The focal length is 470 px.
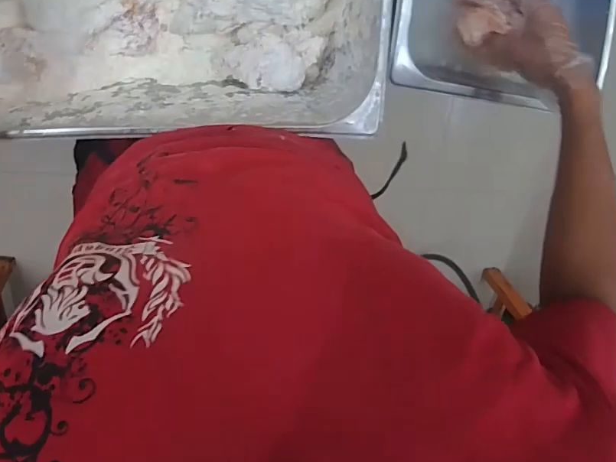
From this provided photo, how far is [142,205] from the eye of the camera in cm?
29.6

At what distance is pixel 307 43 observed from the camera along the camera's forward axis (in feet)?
1.568

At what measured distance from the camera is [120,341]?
195 mm

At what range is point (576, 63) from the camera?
1.317 ft

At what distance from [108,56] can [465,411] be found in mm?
482

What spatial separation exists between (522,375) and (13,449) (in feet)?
0.815

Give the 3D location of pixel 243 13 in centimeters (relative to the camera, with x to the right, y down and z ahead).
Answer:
(-6.3, -22.9, 45.9)

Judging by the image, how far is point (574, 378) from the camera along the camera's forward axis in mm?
256

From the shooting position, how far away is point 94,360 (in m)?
0.186

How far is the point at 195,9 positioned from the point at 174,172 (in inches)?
9.22

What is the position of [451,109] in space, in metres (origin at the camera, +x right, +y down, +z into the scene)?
(0.520, -0.421, 1.597)

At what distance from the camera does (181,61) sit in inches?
19.75

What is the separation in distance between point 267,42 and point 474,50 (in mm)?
241

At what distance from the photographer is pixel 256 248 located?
26.2 centimetres

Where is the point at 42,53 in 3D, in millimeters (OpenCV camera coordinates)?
(-271, -185, 410)

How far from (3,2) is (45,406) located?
477 millimetres

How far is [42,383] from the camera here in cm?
17.5
